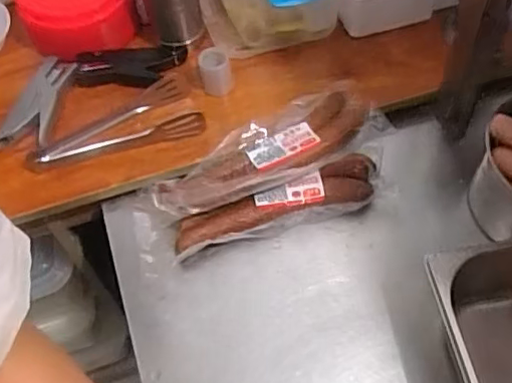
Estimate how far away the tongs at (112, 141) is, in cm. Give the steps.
Edge pixels: (30, 166), (187, 92)
Actual span ≈ 21.9 cm
Apparent span = √((187 − 30)² + (166 − 92)²) = 174 px
Focal length ≈ 580 px
Depth = focal length × actual span / apparent span = 580 × 21.9 / 174 = 73.0 cm
